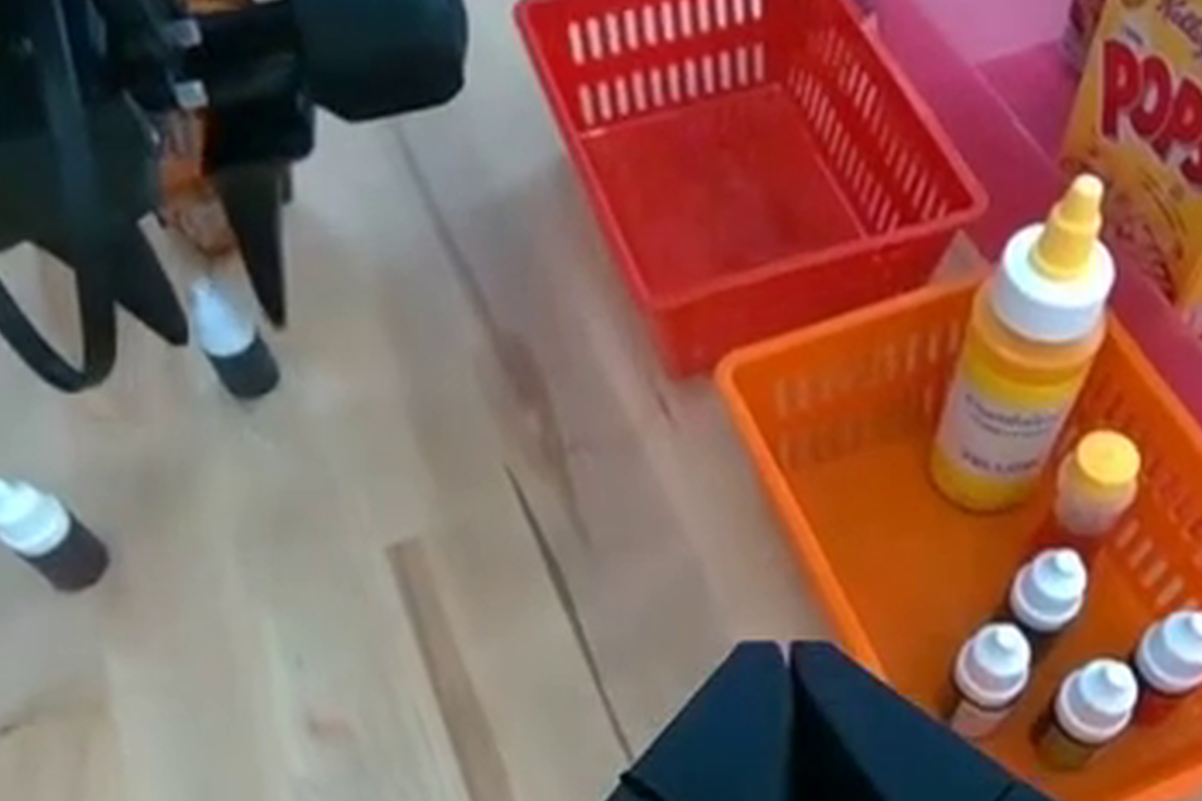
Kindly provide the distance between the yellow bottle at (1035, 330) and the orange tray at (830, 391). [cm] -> Approximately 7.3 cm.
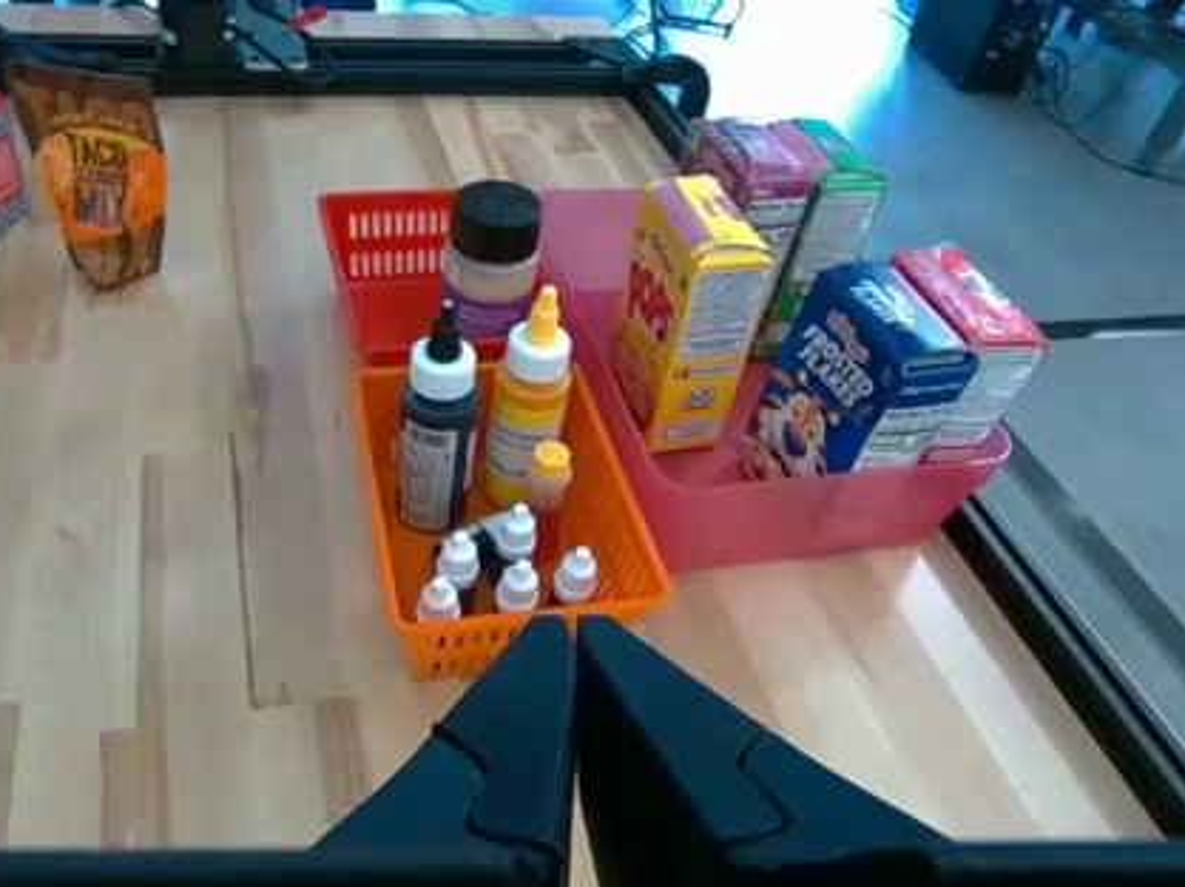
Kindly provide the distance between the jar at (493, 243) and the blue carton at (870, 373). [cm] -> Approximately 18.2 cm.
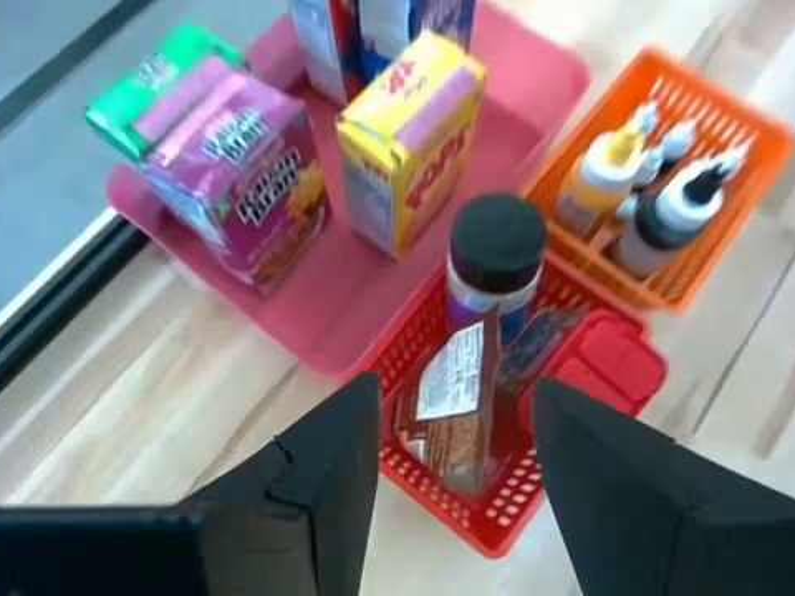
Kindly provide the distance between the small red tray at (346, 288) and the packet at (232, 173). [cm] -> Approximately 13.1 cm.
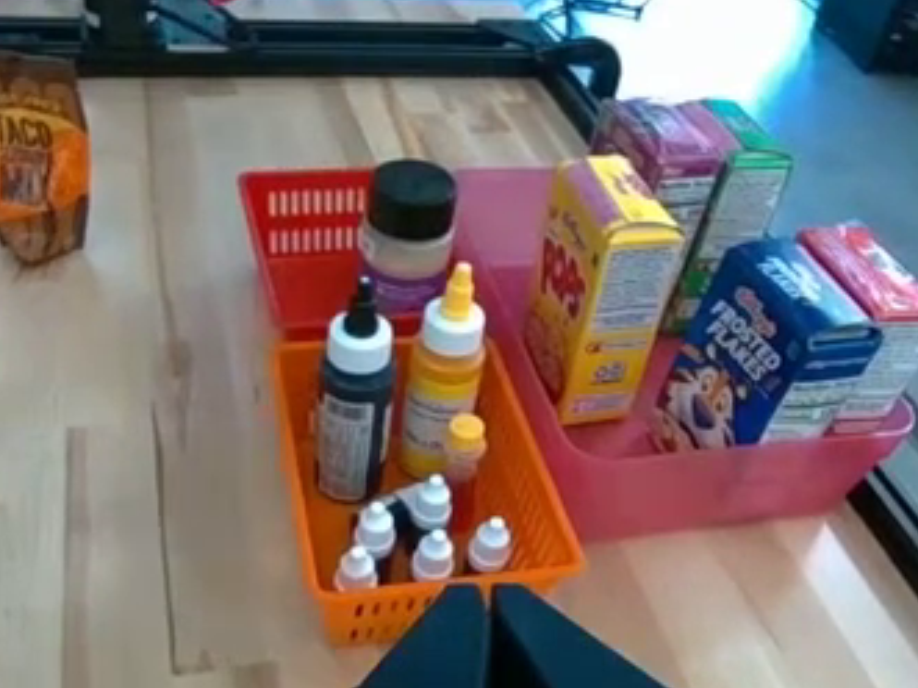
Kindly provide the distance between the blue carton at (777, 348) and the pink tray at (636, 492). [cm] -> Approximately 8.9 cm.
